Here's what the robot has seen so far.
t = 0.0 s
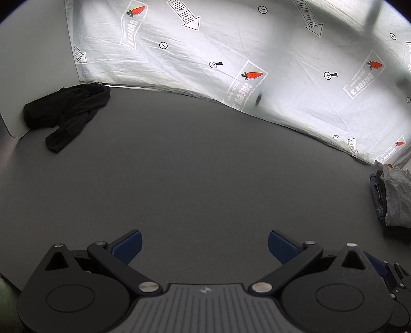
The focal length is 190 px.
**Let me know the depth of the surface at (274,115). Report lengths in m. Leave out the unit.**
0.671

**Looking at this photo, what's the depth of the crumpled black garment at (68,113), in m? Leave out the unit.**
0.465

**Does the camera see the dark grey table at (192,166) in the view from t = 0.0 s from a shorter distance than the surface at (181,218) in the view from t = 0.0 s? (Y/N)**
N.

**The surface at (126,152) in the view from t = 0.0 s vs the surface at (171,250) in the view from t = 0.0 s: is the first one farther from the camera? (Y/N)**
Y.

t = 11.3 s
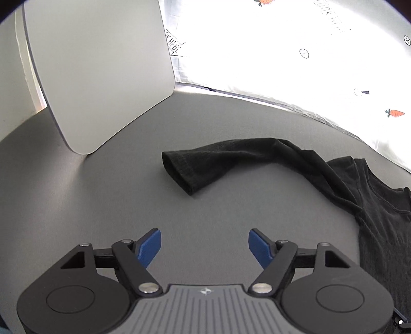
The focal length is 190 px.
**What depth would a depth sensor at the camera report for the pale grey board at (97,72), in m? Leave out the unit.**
0.283

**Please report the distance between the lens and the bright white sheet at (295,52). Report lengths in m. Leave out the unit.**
0.377

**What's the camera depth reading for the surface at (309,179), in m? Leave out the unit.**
0.308

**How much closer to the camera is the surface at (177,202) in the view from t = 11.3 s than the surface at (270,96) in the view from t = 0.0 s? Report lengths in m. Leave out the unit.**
0.340

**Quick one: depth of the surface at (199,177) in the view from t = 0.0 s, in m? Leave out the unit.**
0.441

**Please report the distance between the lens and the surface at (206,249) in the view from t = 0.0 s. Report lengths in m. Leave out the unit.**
0.340

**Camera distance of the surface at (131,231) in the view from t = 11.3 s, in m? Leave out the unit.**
0.232

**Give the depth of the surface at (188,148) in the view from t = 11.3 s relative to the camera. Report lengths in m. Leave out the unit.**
0.348

